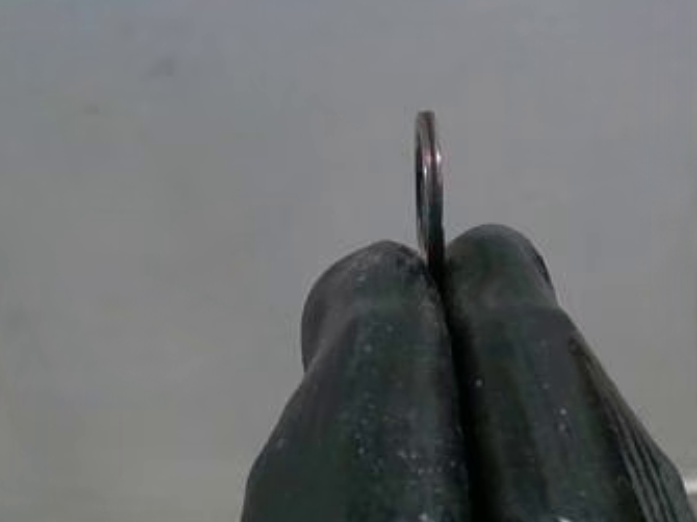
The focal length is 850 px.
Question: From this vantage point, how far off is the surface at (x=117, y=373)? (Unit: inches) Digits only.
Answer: 35.6

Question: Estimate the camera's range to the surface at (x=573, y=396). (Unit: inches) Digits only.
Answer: 2.6

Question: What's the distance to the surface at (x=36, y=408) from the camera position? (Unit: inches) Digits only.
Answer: 36.5

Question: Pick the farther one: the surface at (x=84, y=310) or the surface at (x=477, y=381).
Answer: surface at (x=84, y=310)

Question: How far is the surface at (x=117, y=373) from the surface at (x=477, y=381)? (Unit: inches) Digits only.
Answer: 34.6

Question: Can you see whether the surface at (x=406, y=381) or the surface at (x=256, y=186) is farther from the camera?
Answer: surface at (x=256, y=186)

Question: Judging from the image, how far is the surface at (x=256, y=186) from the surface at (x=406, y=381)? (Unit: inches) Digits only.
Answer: 29.6

